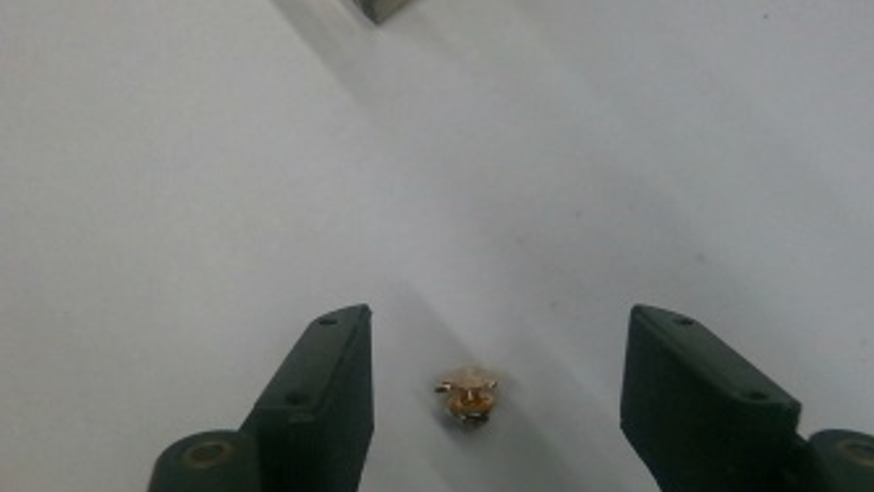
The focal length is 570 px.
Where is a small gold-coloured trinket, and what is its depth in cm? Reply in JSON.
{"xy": [469, 386], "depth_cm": 12.3}
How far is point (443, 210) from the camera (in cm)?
13.3
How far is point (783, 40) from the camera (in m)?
0.138
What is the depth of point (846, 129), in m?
0.134
